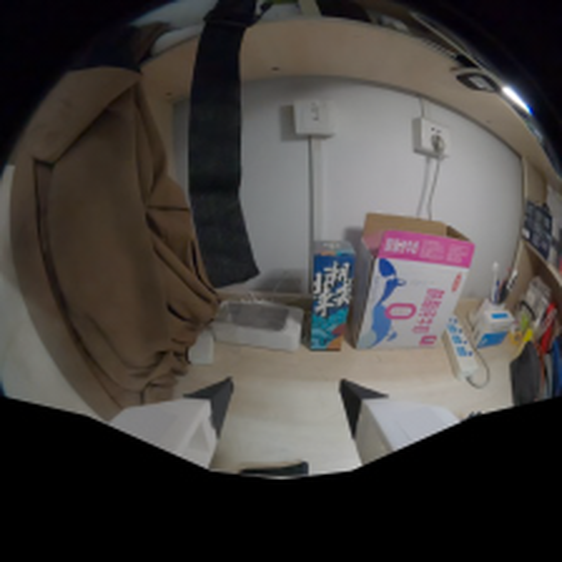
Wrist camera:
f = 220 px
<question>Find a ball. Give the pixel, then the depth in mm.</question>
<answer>ball not visible</answer>
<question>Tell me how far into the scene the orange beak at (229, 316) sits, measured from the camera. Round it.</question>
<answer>not in this picture</answer>
